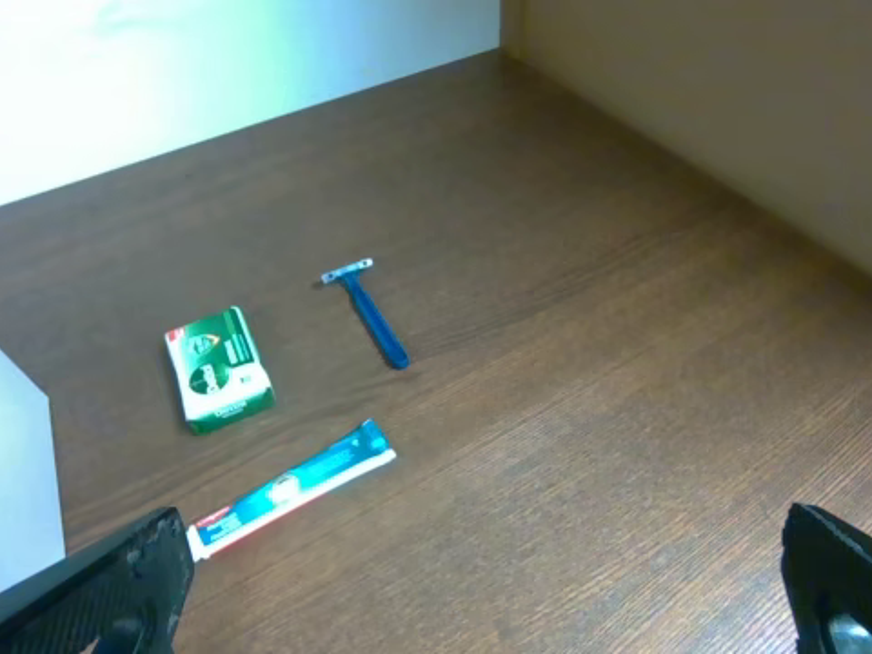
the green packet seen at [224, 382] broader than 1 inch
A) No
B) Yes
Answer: B
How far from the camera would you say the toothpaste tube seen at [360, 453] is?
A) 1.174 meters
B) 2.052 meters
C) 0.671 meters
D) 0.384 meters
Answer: D
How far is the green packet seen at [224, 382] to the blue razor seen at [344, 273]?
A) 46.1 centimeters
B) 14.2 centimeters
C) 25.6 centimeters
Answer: B
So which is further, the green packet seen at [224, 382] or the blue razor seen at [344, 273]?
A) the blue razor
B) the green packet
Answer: A
